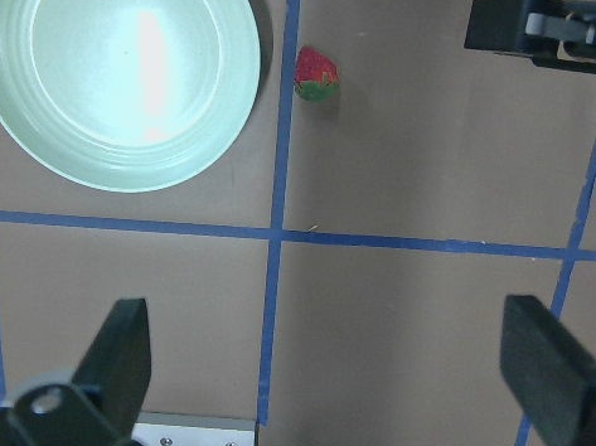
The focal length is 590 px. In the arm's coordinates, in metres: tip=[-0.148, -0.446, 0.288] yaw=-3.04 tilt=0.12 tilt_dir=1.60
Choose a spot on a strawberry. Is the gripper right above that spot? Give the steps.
Strawberry: pixel (315, 72)
Going straight down, the gripper lands at: (309, 99)
Offset right in the image ≈ 0.004 m
Offset up in the image ≈ 0.020 m
Image right, in the arm's axes = (cos(yaw), sin(yaw)) = (cos(-3.04), sin(-3.04)) = (-0.995, -0.101)
Image up, in the arm's axes = (-sin(yaw), cos(yaw)) = (0.101, -0.995)
Move = offset right × image right + offset up × image up = 0.004 × (-0.995, -0.101) + 0.020 × (0.101, -0.995) = (-0.002, -0.020) m
New position = tip + move = (-0.148, -0.446) + (-0.002, -0.020) = (-0.150, -0.466) m
Distance to move = √((-0.002)² + (-0.020)²) = 0.02010 m
Lined up (within 0.02 m)? 0.02010 ≥ 0.02, so no
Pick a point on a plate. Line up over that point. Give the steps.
Plate: pixel (116, 32)
Going straight down, the gripper lands at: (309, 99)
Offset right in the image ≈ -0.135 m
Offset up in the image ≈ 0.048 m
Image right, in the arm's axes = (cos(yaw), sin(yaw)) = (cos(-3.04), sin(-3.04)) = (-0.995, -0.101)
Image up, in the arm's axes = (-sin(yaw), cos(yaw)) = (0.101, -0.995)
Move = offset right × image right + offset up × image up = -0.135 × (-0.995, -0.101) + 0.048 × (0.101, -0.995) = (0.139, -0.034) m
New position = tip + move = (-0.148, -0.446) + (0.139, -0.034) = (-0.009, -0.480) m
Distance to move = √(0.139² + (-0.034)²) = 0.143 m
Lined up already (within 0.02 m)? 0.143 ≥ 0.02, so no
